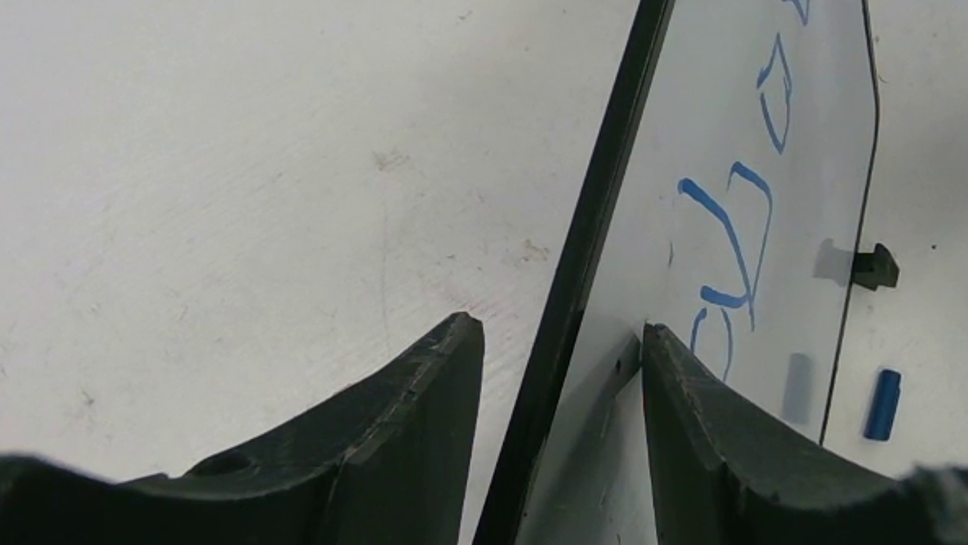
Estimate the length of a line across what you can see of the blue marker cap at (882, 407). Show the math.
Physical span: about 4.1 cm
Edges: (875, 440), (892, 370)
Span in pixels = sqrt((892 - 875)^2 + (440 - 370)^2) = 72 px
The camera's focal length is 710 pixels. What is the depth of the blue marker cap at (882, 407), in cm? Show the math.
Distance = focal length * physical span / span in pixels = 710 * 4.1 / 72 = 40.4 cm
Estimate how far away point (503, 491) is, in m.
0.118
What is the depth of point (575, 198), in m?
0.414
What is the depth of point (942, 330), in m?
0.425
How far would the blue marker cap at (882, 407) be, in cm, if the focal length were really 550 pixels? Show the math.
Distance = focal length * physical span / span in pixels = 550 * 4.1 / 72 = 31.3 cm
